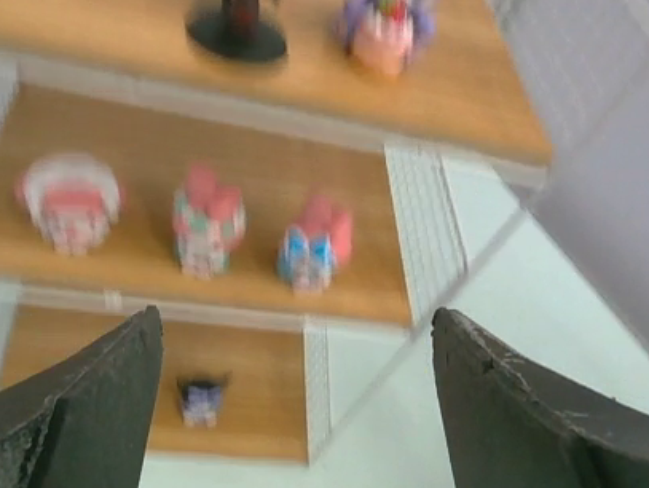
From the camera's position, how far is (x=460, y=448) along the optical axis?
123 millimetres

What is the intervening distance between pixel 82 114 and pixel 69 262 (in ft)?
0.436

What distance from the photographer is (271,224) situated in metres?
0.434

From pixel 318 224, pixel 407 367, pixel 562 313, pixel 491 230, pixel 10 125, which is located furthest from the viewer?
pixel 491 230

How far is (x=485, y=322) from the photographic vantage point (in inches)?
30.80

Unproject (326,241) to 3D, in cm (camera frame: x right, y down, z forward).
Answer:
(0.1, -0.1, 36.7)

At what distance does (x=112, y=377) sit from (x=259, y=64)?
0.600ft

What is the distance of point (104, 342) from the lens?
11.7cm

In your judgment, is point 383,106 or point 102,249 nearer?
point 383,106

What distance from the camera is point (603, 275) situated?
3.138 ft

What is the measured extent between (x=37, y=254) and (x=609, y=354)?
0.723 meters

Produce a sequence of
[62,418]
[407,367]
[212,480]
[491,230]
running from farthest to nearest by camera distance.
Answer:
1. [491,230]
2. [407,367]
3. [212,480]
4. [62,418]

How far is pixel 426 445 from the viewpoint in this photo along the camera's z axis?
2.137ft

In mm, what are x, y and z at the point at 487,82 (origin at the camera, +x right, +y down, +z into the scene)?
(81, -81, 316)

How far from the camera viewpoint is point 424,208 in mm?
879

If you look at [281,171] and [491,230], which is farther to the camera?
[491,230]

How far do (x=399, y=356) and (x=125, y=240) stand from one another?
0.401 m

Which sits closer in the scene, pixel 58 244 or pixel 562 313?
pixel 58 244

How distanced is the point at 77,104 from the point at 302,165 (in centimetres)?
17.2

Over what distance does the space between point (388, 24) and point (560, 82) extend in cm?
74.7

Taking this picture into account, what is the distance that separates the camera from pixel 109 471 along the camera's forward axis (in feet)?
0.351

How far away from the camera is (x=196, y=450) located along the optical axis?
559 mm

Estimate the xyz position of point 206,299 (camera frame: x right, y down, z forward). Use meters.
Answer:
(-0.073, 0.034, 0.380)
